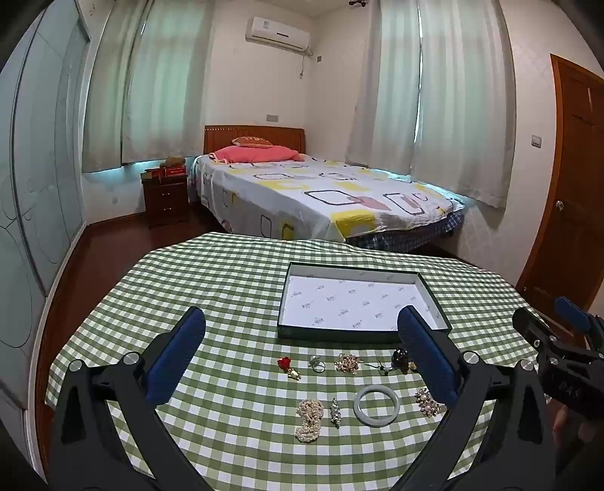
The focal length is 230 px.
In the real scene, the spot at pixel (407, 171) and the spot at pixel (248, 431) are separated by 2180 millimeters, point to point.
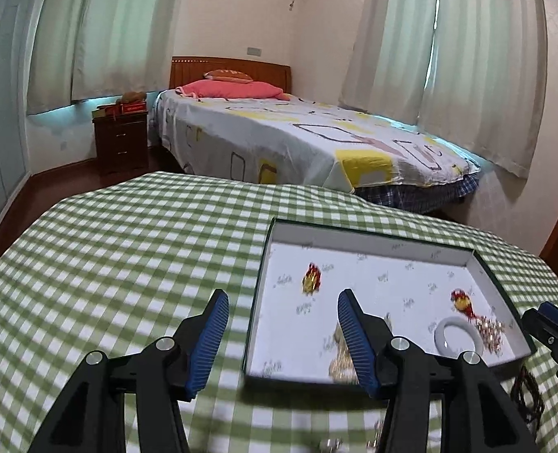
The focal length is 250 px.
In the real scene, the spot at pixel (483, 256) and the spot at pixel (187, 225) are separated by 538 millimeters, point to point.
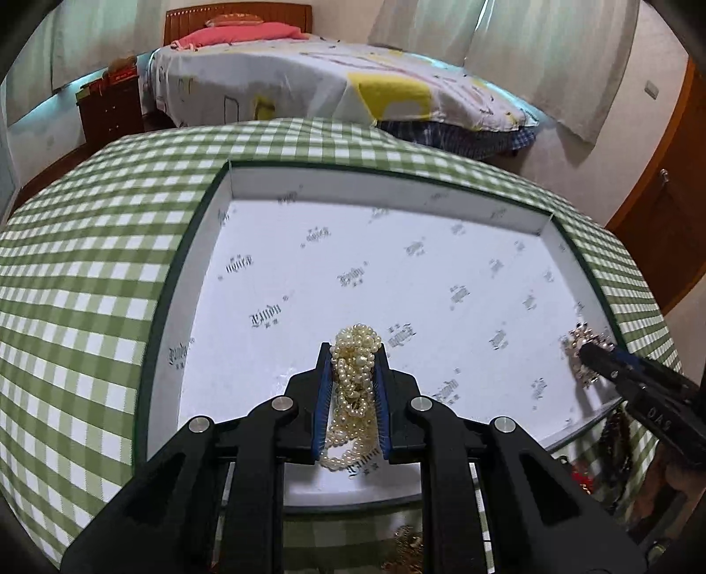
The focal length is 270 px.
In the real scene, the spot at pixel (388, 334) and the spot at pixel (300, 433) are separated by 94 millimeters, point to point.
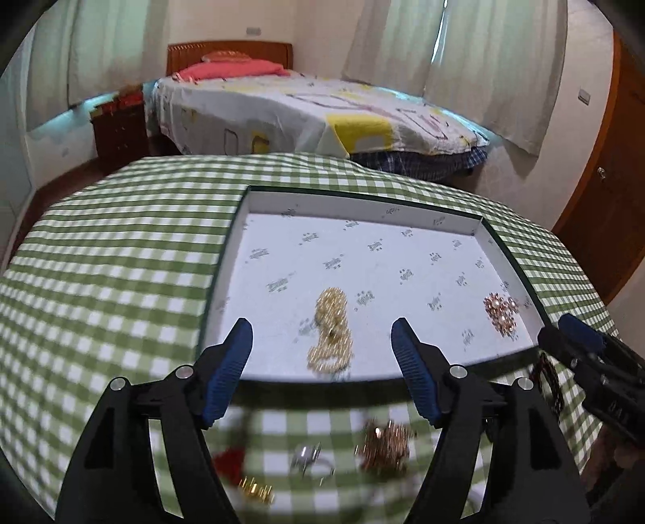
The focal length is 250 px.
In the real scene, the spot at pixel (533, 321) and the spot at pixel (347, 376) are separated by 233 millimeters, point to point.
